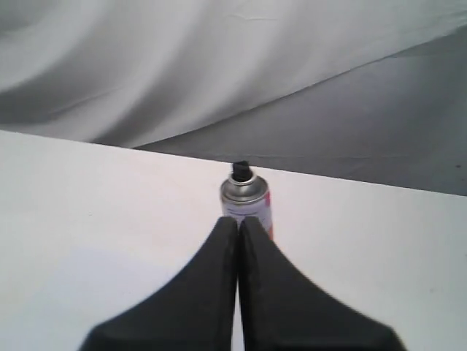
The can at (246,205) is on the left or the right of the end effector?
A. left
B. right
B. right
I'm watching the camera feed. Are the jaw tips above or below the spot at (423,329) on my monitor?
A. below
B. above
B. above
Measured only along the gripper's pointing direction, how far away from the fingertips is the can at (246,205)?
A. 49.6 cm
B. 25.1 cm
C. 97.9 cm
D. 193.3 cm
B. 25.1 cm
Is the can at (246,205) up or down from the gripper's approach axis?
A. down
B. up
A. down
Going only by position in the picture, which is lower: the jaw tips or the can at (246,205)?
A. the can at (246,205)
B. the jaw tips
B. the jaw tips
